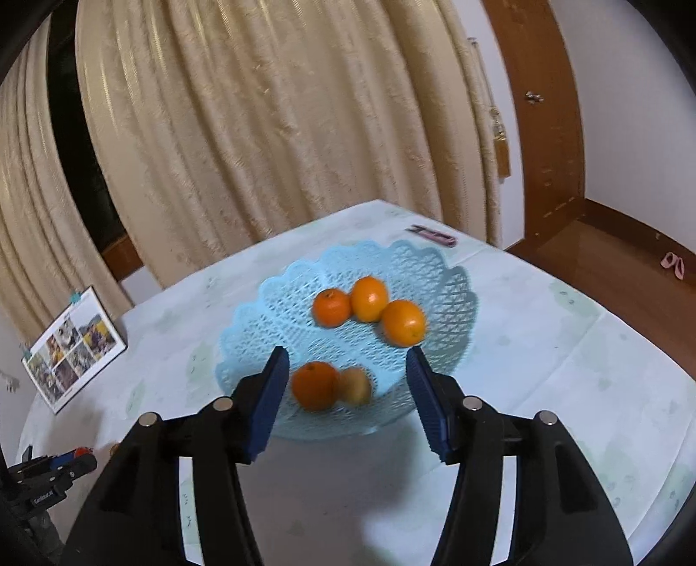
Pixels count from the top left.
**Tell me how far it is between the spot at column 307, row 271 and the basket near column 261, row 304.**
Somewhere around 6.3 cm.

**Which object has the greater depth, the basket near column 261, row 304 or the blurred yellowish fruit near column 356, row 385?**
Farther: the basket

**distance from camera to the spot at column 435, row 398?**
The camera is 8.1 cm from the spot at column 435, row 398.

